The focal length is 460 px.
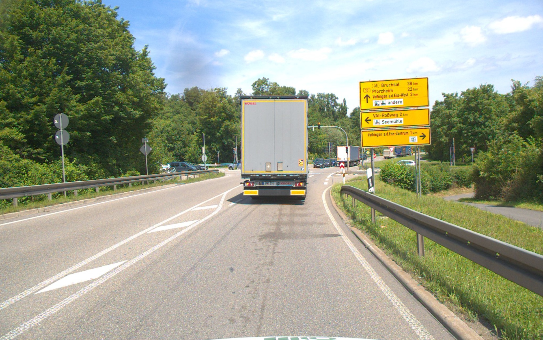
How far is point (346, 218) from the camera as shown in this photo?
505 inches

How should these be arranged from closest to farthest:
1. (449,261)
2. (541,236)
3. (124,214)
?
(449,261)
(541,236)
(124,214)

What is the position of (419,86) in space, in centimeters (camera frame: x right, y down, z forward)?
(631, -338, 2009)

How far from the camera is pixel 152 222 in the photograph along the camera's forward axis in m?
12.0

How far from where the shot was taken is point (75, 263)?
7058mm

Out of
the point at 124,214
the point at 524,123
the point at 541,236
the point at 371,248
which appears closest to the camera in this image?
the point at 371,248

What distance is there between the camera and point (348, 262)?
729 centimetres

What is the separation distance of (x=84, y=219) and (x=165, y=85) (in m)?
20.3

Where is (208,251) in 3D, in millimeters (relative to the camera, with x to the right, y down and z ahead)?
(-1188, 1418, 8103)

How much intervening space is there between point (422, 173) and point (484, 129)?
41864mm

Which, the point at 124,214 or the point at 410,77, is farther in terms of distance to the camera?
the point at 410,77

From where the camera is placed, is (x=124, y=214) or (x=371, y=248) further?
(x=124, y=214)

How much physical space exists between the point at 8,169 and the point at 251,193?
9.75 meters

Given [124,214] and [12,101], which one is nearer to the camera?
[124,214]

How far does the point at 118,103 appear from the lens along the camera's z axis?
2620cm

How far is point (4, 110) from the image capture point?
19.6 metres

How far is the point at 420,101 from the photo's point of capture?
20090mm

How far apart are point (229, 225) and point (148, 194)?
11729 millimetres

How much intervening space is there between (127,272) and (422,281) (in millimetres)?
4057

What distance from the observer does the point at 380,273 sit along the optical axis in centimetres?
658

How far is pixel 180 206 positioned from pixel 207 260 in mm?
9153

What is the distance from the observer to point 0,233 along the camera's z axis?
32.9ft

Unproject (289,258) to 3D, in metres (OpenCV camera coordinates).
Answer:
(0.22, 1.43, 7.53)
